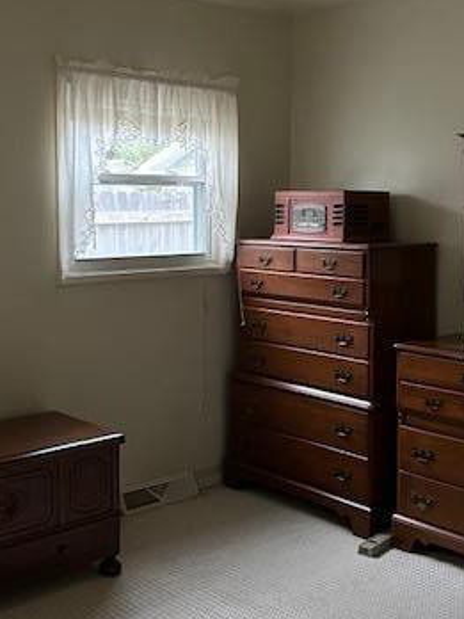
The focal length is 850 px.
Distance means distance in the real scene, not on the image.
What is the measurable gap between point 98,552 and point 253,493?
1.19 m

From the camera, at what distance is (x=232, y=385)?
4359mm

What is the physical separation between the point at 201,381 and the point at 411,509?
1.23 metres

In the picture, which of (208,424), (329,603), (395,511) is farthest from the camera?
(208,424)

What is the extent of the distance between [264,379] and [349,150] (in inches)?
49.3

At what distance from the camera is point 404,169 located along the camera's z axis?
4150mm

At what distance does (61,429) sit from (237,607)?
95 centimetres

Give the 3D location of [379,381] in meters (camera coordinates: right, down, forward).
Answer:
(0.64, 0.31, 3.79)

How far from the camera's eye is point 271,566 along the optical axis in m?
3.48

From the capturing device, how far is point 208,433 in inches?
173

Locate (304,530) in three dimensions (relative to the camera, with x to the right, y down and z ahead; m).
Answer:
(0.32, 0.99, 3.86)

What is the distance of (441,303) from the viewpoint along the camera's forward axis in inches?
160

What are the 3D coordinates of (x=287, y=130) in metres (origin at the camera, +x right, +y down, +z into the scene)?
(0.30, -0.97, 4.62)

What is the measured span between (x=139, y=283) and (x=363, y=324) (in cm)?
105

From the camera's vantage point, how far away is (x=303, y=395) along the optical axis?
4.02 metres

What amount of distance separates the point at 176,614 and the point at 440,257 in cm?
204

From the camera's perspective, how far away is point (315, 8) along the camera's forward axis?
172 inches

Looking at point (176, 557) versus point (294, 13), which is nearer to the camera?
point (176, 557)

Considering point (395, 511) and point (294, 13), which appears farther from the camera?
point (294, 13)

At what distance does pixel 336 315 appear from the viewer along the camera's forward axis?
3.86m

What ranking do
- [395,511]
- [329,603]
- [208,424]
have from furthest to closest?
[208,424], [395,511], [329,603]

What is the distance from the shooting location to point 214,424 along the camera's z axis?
14.5ft

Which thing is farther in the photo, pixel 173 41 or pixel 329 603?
pixel 173 41
